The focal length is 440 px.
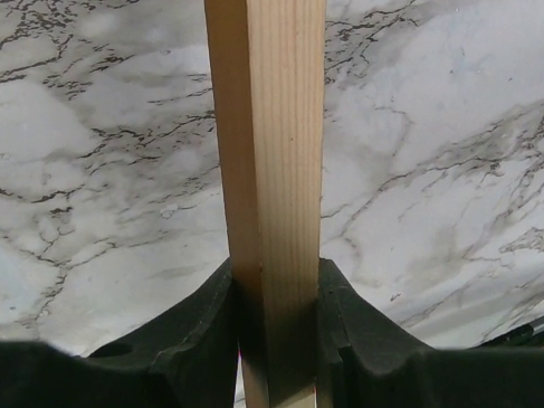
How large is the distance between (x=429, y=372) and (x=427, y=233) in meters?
0.22

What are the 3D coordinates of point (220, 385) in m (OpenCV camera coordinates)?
(-0.010, 0.037, 0.089)

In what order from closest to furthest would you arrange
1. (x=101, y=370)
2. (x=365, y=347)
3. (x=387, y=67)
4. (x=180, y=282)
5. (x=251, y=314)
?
(x=101, y=370)
(x=365, y=347)
(x=251, y=314)
(x=387, y=67)
(x=180, y=282)

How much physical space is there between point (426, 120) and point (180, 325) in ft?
0.50

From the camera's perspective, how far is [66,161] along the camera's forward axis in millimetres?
151

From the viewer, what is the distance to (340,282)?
114 millimetres

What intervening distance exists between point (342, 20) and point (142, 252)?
11.8 centimetres

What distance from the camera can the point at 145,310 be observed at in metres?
0.20

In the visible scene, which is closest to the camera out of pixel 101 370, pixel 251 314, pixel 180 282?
pixel 101 370

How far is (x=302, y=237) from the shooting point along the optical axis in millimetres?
93

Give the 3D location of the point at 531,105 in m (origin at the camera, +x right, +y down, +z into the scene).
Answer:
(0.130, -0.050, 0.212)

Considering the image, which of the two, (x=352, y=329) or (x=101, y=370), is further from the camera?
(x=352, y=329)

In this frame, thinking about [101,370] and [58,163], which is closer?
[101,370]

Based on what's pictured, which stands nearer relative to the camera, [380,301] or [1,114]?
[1,114]

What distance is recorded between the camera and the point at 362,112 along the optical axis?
18.0 cm

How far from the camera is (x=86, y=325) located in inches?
7.64

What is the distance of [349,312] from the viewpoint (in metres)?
0.09

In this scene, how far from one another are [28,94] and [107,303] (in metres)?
0.09

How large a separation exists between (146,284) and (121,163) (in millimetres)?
60

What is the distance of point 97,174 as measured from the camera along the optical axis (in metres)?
0.16

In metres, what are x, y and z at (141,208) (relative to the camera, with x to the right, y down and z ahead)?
(-0.050, 0.002, 0.170)

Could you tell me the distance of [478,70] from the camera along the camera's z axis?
188mm

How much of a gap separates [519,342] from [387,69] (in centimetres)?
32.8
